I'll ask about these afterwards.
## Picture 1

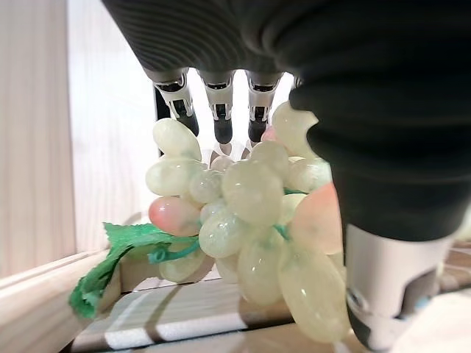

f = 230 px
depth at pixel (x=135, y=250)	0.136 m.
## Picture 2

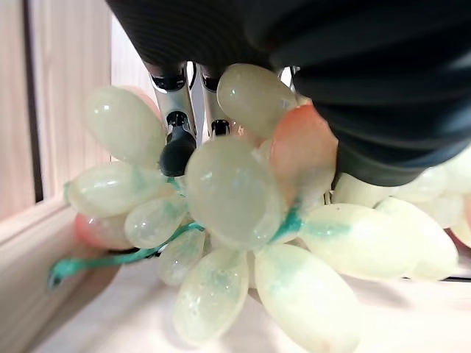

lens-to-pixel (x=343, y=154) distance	0.070 m.
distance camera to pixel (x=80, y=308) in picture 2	0.089 m.
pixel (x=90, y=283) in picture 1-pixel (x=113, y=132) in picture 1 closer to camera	Pixel (x=90, y=283) in picture 1.
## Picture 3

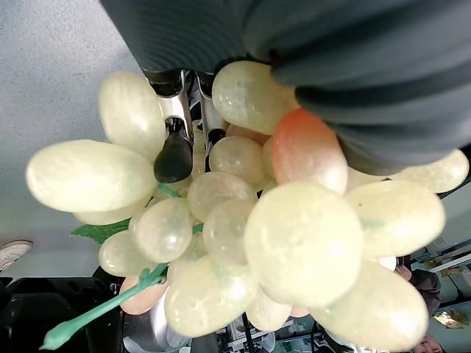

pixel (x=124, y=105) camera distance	0.088 m.
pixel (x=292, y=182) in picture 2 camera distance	0.080 m.
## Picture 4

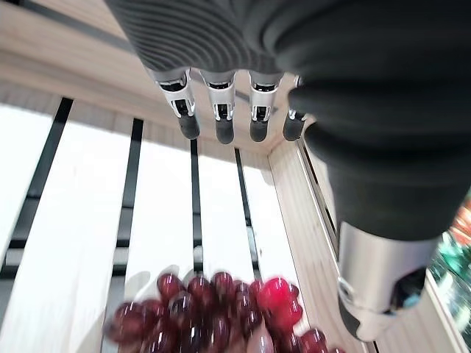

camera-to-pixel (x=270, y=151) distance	0.381 m.
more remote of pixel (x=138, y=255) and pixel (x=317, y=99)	Pixel (x=138, y=255).
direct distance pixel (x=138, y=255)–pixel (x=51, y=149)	0.128 m.
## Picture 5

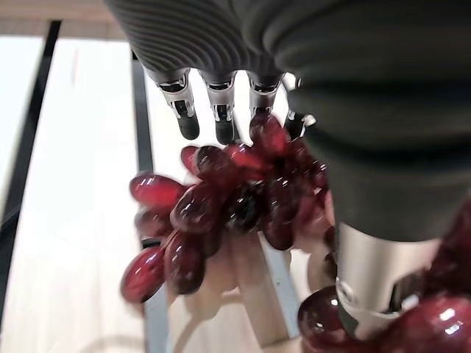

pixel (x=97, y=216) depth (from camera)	0.136 m.
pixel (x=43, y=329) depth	0.103 m.
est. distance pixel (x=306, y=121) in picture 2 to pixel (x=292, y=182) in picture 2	0.021 m.
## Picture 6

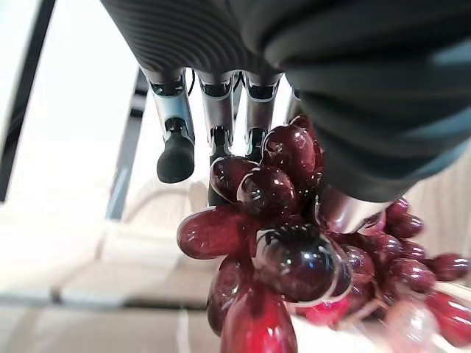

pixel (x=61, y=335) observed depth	0.090 m.
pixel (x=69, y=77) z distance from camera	0.165 m.
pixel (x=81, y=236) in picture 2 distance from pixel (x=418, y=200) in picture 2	0.146 m.
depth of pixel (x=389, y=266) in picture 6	0.126 m.
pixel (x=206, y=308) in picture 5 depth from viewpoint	0.121 m.
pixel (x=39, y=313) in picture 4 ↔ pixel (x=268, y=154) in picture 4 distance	0.327 m.
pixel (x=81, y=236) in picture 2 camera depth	0.102 m.
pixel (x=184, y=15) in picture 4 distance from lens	0.061 m.
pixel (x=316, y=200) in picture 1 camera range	0.095 m.
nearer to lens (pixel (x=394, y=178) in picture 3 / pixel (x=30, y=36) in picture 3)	Pixel (x=394, y=178) in picture 3.
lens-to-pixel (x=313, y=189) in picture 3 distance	0.063 m.
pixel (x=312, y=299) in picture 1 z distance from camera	0.080 m.
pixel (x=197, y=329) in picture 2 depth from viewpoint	0.086 m.
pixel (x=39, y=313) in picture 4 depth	0.158 m.
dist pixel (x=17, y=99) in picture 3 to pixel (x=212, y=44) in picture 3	0.924 m.
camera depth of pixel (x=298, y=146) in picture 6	0.106 m.
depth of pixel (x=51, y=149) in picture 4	0.216 m.
